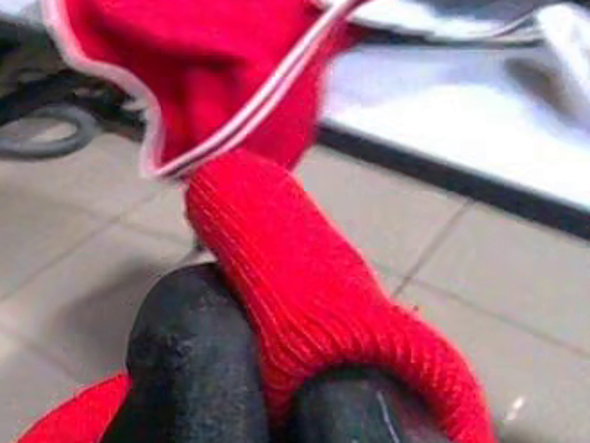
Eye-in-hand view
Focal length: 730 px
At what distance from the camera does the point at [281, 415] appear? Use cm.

7

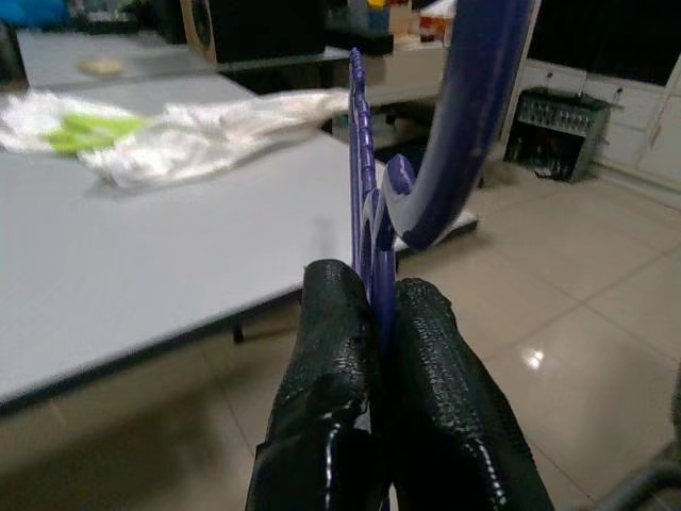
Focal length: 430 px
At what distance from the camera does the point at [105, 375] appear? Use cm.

26

